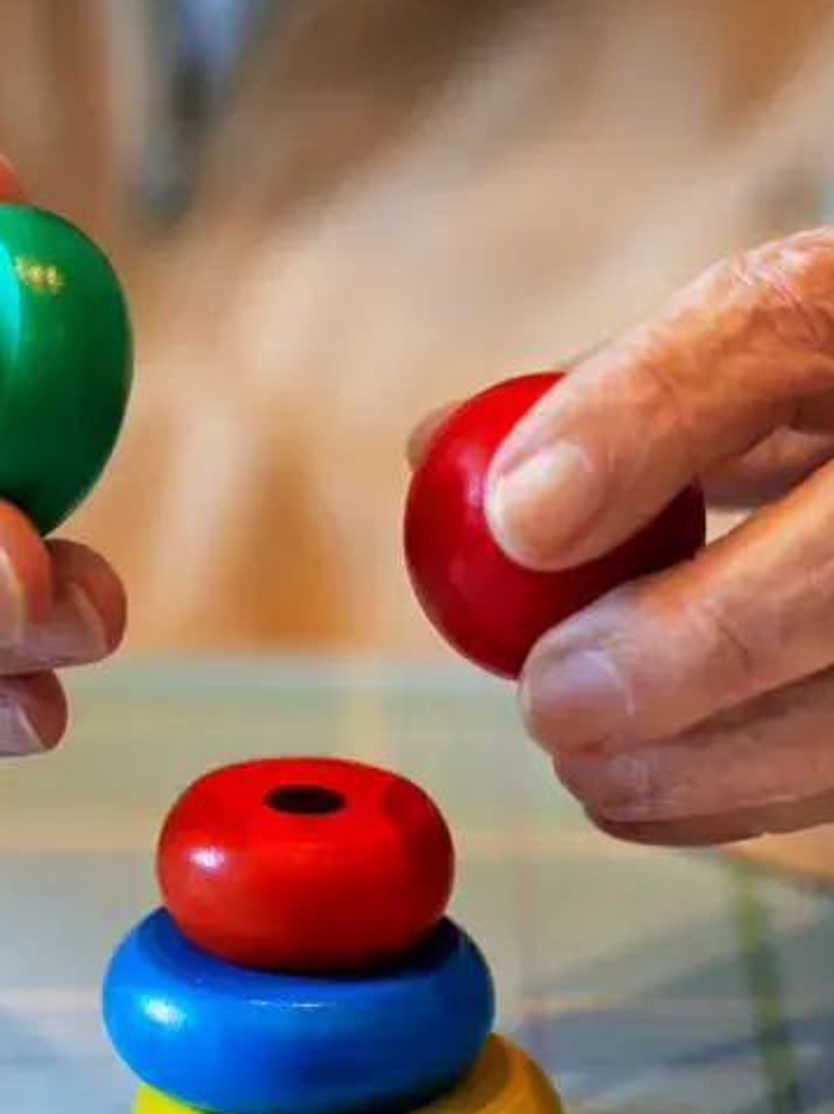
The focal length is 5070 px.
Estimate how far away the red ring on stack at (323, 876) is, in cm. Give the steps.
Endpoints: (156, 863), (455, 863)
Physical size ≈ 4.0 cm
Apparent size = 455 − 156 = 299 px
Depth = focal length × physical size / apparent size = 5070 × 4.0 / 299 = 67.8 cm
